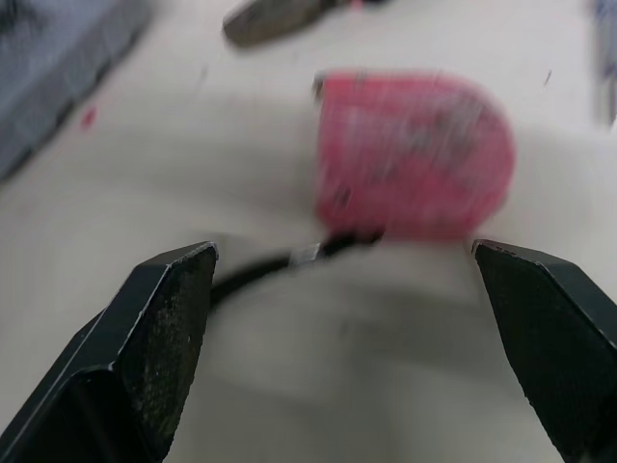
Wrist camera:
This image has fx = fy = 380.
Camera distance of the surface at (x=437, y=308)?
Approximately 102 millimetres.

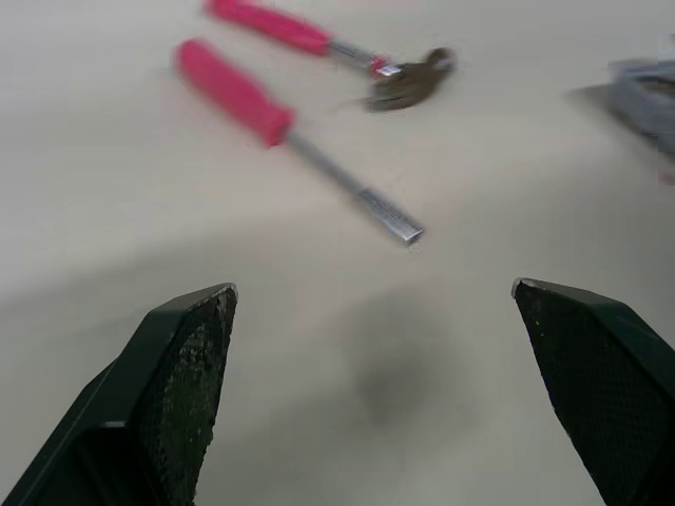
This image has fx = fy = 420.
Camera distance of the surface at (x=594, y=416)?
Approximately 73 millimetres.

